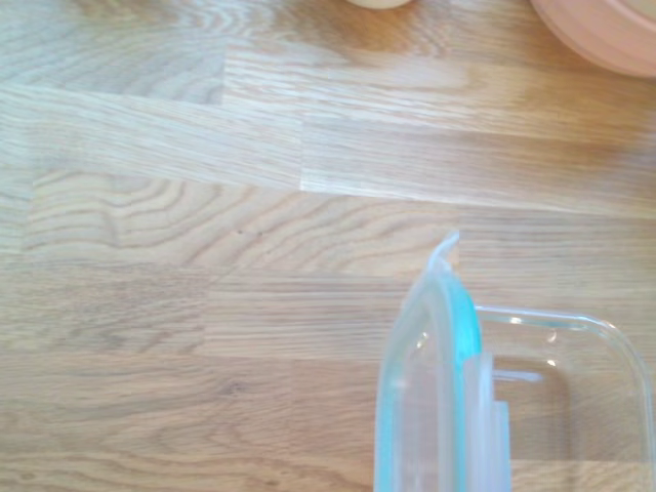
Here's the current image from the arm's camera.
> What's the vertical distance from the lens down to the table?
34.6 centimetres.
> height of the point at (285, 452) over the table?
0.0 centimetres.
